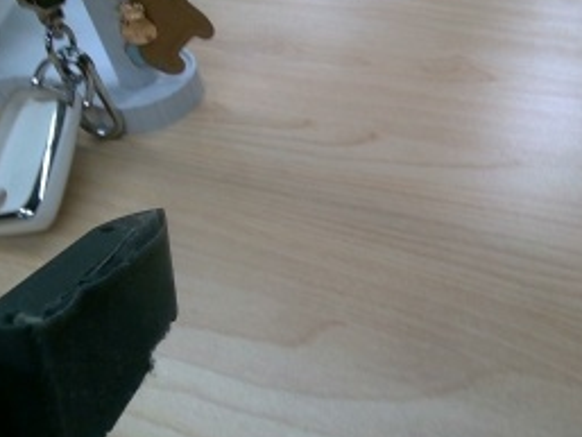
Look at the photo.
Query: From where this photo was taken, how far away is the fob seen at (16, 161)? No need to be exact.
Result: 21 cm.
